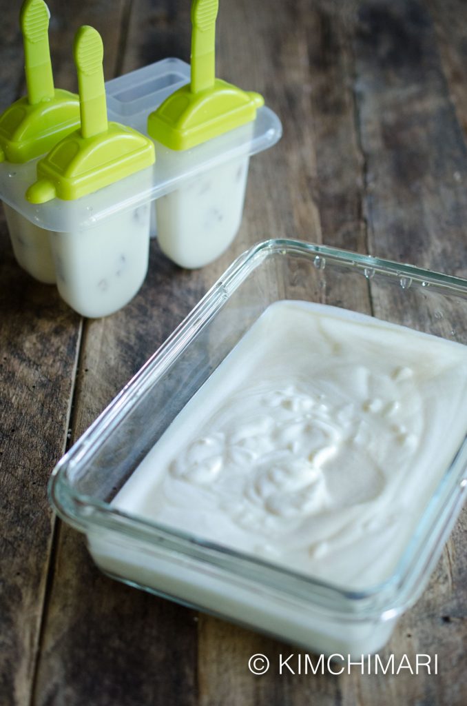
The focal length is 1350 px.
For my lab report, what is the width of the popsicle mold at (87, 172), in cm? A rough figure will do.
About 6 cm
Camera-to-green popsicle lid at (92, 140) range, in cm? A rough figure will do.
About 65 cm
Say how far the green popsicle stick handle at (90, 81) is from the green popsicle lid at (92, 140). Give it in cm. A rough figure will do.
About 3 cm
